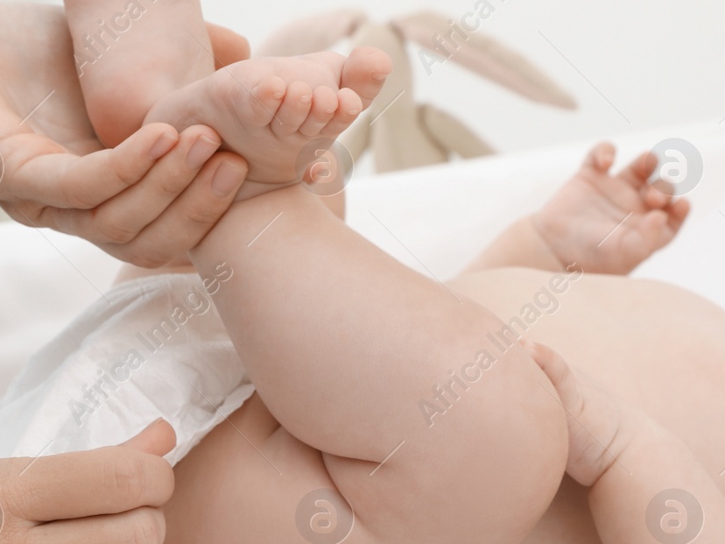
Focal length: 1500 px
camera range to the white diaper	50.5 cm
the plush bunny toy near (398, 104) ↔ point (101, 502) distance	57.9 cm
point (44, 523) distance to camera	45.0 cm
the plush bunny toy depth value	95.8 cm
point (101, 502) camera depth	44.3 cm
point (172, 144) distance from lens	43.7 cm
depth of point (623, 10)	112.2 cm
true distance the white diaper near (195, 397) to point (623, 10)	75.3 cm
